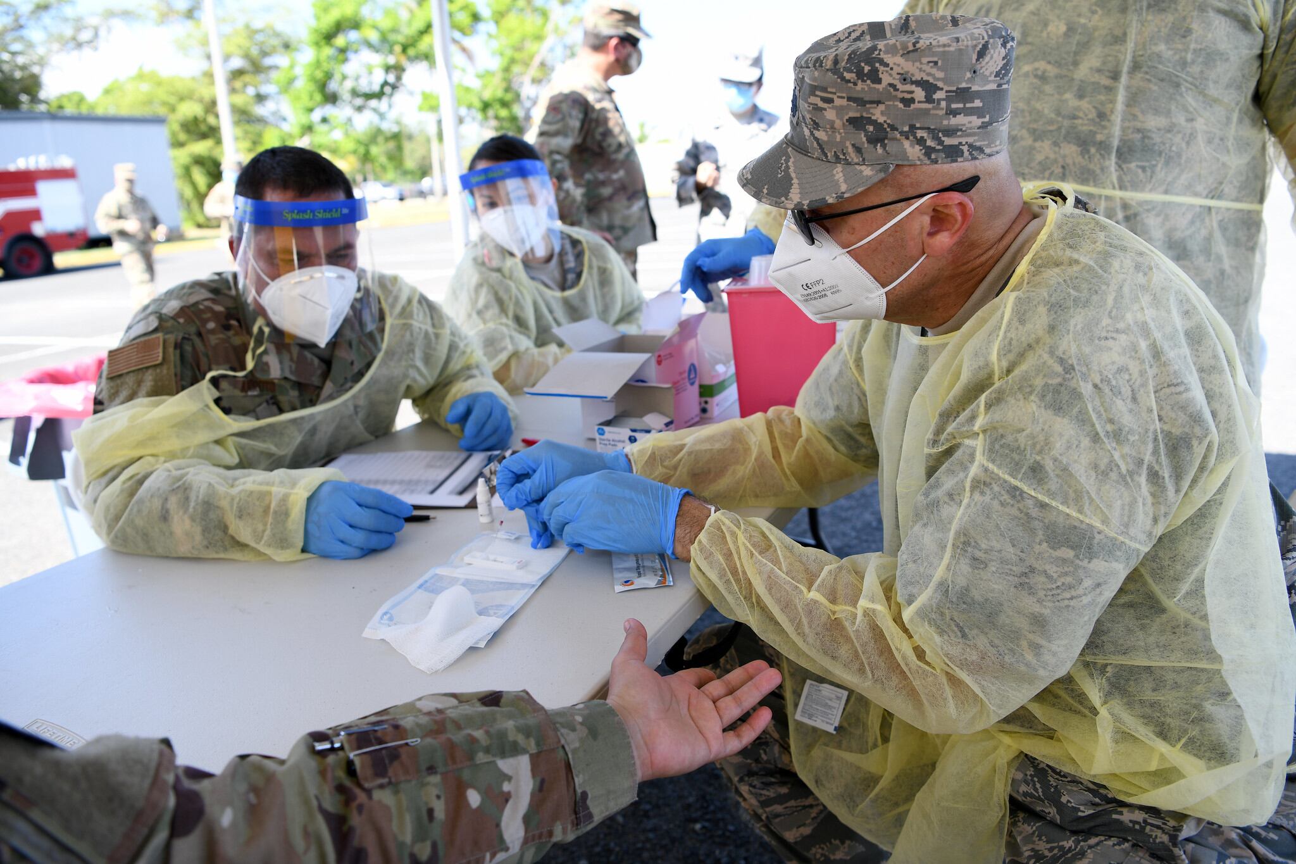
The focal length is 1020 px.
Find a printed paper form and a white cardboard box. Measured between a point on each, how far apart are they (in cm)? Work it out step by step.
Printed paper form: at (417, 475), depth ≈ 137.4 cm
White cardboard box: at (626, 373), depth ≈ 133.8 cm
Difference in the image plane ≈ 31.1 cm
Depth difference = 137.4 - 133.8 = 3.6 cm
Total distance = sqrt(difference in the image plane^2 + depth difference^2) = sqrt(31.1^2 + 3.6^2) = 31.3 cm
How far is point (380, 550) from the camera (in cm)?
114.4
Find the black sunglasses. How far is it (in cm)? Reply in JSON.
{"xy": [809, 220], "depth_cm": 99.7}
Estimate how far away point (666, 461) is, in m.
1.238
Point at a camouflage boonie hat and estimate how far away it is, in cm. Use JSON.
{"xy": [886, 107], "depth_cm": 89.8}
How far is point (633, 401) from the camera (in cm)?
144.9
